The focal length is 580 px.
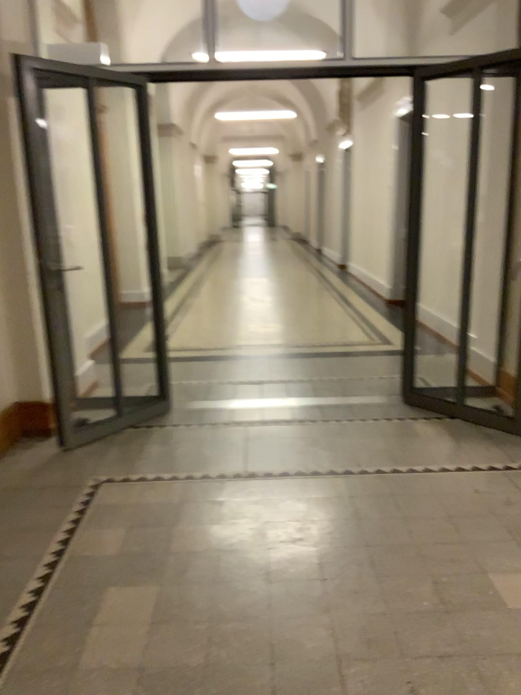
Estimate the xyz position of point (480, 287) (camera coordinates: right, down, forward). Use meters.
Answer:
(1.63, -0.38, 4.28)

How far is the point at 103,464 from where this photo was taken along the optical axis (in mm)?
3131

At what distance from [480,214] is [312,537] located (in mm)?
2822

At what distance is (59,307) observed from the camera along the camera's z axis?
317cm

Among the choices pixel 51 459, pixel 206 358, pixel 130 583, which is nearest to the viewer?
pixel 130 583

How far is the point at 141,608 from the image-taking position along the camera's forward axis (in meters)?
2.02

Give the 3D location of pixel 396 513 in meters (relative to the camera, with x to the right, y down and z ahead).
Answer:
(0.60, 0.76, 2.57)

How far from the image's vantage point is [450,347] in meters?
4.97

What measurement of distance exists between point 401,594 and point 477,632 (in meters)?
0.27

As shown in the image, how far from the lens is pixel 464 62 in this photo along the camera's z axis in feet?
10.4

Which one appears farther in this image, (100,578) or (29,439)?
(29,439)

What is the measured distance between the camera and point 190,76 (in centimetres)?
355

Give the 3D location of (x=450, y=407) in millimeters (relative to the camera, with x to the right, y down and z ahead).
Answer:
(1223, 431, 3723)

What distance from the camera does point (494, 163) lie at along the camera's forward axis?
13.1 ft

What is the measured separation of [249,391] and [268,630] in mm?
2365

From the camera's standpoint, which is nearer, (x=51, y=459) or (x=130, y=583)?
(x=130, y=583)

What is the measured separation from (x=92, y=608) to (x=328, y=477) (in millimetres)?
1304

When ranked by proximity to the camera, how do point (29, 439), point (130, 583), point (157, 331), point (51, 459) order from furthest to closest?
point (157, 331)
point (29, 439)
point (51, 459)
point (130, 583)

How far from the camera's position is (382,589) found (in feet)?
6.80

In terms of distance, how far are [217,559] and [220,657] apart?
51 centimetres

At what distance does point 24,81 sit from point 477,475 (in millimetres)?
3320

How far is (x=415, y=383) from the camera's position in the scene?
4.20 m

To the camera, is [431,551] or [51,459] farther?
[51,459]
